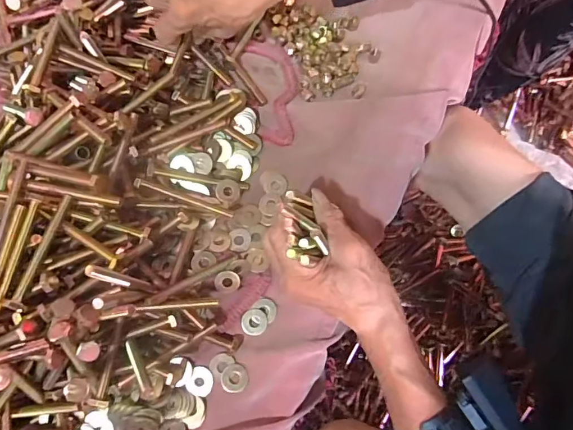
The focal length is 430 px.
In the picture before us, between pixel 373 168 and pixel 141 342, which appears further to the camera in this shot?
pixel 373 168

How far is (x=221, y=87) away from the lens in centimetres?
49.7

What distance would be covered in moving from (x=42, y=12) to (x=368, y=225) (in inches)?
17.80

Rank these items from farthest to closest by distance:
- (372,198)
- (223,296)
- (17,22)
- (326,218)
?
(17,22) > (372,198) > (223,296) > (326,218)

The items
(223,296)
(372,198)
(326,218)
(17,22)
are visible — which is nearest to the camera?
(326,218)

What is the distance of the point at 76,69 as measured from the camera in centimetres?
43.6

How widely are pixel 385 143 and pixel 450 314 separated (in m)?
0.374

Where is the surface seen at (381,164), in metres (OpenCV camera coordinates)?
(0.102, -0.055, 0.476)

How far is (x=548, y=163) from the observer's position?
97.1 cm

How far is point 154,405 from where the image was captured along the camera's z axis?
37.5 cm

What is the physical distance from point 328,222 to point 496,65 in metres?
0.543

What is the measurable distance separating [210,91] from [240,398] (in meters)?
0.332

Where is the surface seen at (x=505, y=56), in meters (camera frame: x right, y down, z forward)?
(0.350, -0.253, 0.715)

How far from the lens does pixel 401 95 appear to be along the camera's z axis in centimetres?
49.1

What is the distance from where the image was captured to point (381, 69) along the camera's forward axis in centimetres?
51.3

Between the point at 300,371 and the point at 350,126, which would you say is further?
the point at 350,126

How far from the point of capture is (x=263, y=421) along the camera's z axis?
15.46 inches

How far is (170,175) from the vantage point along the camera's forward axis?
438mm

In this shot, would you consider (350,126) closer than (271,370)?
No

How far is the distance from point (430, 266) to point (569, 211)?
0.245 m

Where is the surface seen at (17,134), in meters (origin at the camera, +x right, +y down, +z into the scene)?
(-0.267, -0.080, 0.414)

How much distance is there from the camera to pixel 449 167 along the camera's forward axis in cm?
58.0

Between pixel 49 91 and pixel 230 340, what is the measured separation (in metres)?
0.296
